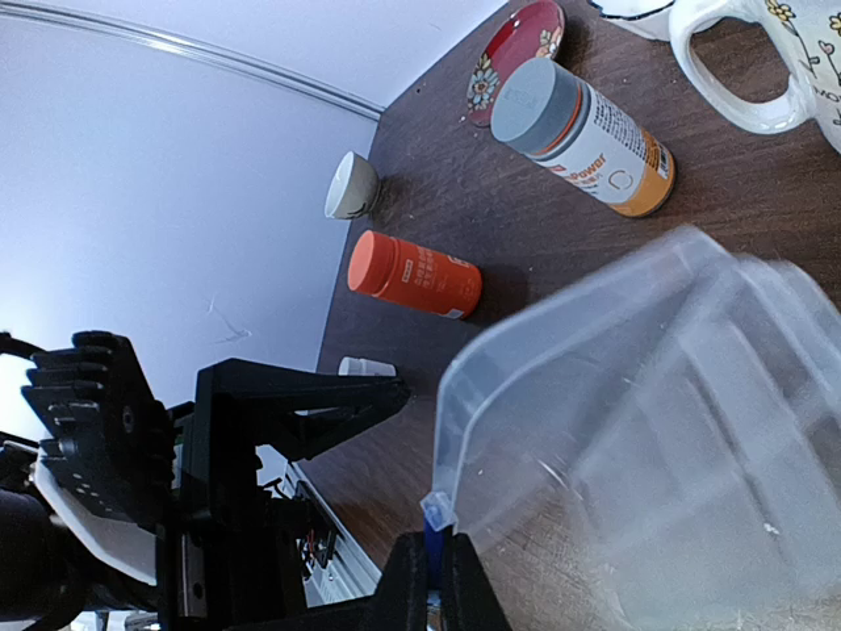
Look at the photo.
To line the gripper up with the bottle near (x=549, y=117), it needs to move 2.2 inches to the right.
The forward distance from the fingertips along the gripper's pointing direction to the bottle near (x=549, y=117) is 5.8 inches.
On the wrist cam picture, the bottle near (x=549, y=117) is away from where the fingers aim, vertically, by 3.7 inches up.
